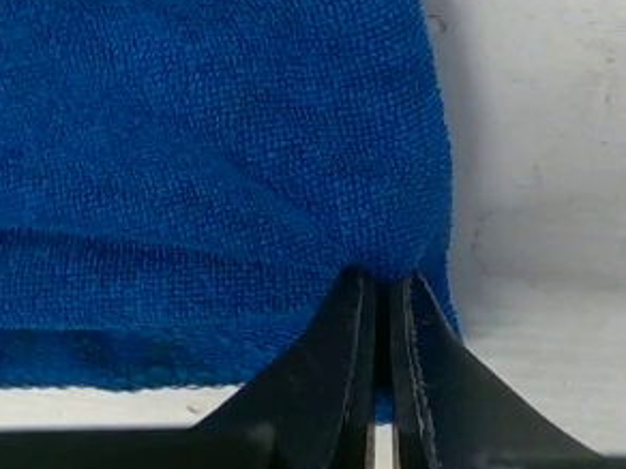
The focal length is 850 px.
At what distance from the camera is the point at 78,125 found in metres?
0.146

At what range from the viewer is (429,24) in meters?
0.132

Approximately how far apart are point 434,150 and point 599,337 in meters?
0.054

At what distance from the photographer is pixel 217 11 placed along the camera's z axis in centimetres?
12.9

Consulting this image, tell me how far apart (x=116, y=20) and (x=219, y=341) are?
0.065 meters

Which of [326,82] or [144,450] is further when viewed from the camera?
[326,82]

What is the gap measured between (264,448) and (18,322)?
0.141 meters

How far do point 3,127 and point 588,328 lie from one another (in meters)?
0.112

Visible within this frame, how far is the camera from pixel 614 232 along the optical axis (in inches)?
5.71

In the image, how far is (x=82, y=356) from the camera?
0.178 meters

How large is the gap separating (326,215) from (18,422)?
0.112 meters

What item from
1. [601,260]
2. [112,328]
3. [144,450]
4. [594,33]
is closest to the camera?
[144,450]

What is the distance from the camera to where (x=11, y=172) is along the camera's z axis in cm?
15.4

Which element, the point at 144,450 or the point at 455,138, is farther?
the point at 455,138

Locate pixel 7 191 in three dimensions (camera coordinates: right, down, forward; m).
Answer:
(-0.054, -0.008, 0.155)

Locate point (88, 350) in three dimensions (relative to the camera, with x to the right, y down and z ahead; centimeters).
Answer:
(-4.5, 2.3, 17.6)

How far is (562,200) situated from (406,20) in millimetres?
44

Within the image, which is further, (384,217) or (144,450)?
(384,217)

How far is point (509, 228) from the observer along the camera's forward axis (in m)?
0.150

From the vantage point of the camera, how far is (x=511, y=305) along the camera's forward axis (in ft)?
0.522

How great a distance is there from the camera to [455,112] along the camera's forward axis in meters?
0.140

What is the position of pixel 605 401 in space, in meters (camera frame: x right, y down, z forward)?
(0.059, 0.034, 0.167)

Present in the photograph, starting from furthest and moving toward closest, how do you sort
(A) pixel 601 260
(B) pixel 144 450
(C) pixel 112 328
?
1. (C) pixel 112 328
2. (A) pixel 601 260
3. (B) pixel 144 450
